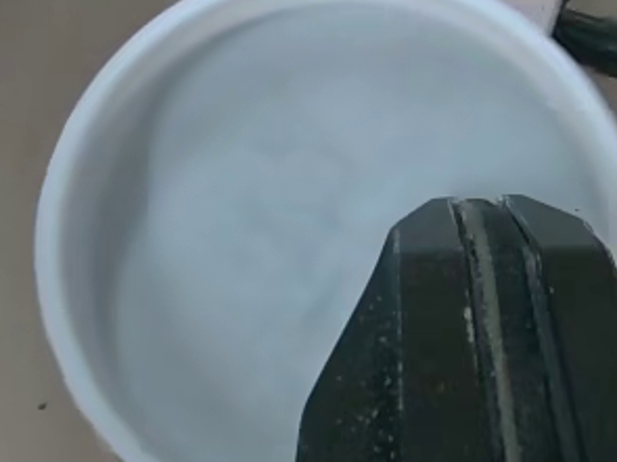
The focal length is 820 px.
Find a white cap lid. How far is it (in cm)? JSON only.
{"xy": [304, 272], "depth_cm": 10.6}
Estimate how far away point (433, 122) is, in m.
0.104
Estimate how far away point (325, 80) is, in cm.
10.2
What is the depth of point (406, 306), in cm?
6.8
